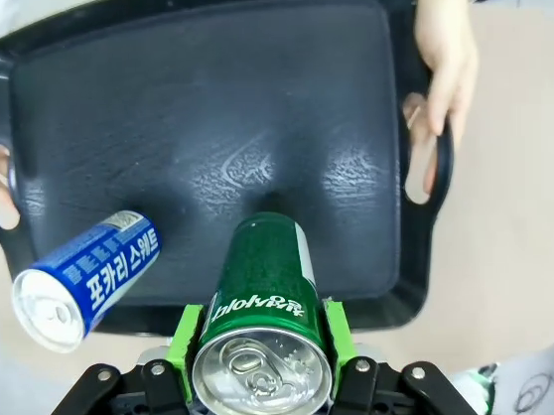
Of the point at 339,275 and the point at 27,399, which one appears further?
the point at 27,399

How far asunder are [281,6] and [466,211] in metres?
0.378

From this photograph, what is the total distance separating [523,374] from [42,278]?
7.448ft

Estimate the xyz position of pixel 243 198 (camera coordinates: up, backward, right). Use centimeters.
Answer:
(0.8, -31.2, -2.9)

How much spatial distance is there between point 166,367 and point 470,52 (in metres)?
0.296

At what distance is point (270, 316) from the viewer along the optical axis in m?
0.122

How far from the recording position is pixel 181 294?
1.104 ft

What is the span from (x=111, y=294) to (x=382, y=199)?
235 mm

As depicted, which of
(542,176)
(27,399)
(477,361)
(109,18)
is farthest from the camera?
(27,399)

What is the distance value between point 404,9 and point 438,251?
35.2cm

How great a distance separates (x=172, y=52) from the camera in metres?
0.284

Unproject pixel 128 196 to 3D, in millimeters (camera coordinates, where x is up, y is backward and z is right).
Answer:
(11, -314, -136)

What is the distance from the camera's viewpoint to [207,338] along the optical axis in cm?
11.9

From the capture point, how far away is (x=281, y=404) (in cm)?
11.9

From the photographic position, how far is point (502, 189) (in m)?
0.462

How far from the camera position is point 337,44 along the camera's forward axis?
0.923ft

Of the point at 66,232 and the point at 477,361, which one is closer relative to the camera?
the point at 66,232

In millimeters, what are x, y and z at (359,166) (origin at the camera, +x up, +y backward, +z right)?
(35, -305, 71)

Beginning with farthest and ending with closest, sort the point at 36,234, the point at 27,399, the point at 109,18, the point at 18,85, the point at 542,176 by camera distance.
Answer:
the point at 27,399
the point at 542,176
the point at 36,234
the point at 18,85
the point at 109,18

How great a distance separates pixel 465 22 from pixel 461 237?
0.336 metres

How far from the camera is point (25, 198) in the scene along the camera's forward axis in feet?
1.039

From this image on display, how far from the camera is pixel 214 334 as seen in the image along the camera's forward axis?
4.61 inches

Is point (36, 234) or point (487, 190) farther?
point (487, 190)
